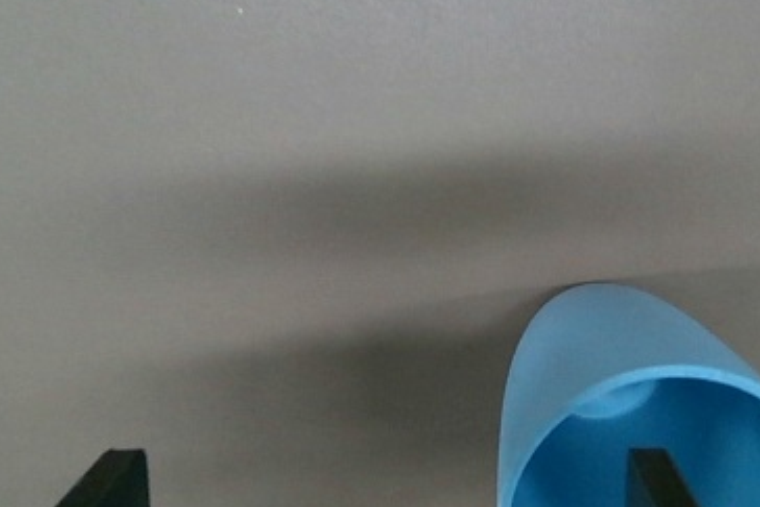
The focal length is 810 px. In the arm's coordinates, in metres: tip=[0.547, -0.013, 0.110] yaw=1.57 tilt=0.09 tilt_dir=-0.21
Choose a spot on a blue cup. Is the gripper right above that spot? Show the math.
Blue cup: at (616, 372)
Where the gripper would land: (416, 291)
Gap right in the image ≈ 0.049 m
Gap up in the image ≈ 0.011 m (measured parallel to the ground, though from here the point appears below the landing spot)
Image right, in the arm's axes = (cos(yaw), sin(yaw)) = (cos(1.57), sin(1.57)) = (0.001, 1.000)
Image up, in the arm's axes = (-sin(yaw), cos(yaw)) = (-1.000, 0.001)
Move = gap right × image right + gap up × image up = 0.049 × (0.001, 1.000) + 0.011 × (-1.000, 0.001) = (-0.011, 0.049) m
Target = tip + move = (0.547, -0.013) + (-0.011, 0.049) = (0.536, 0.036) m
Length of the move = √((-0.011)² + 0.049²) = 0.050 m
Lined up (within 0.02 m)? 0.050 ≥ 0.02, so no
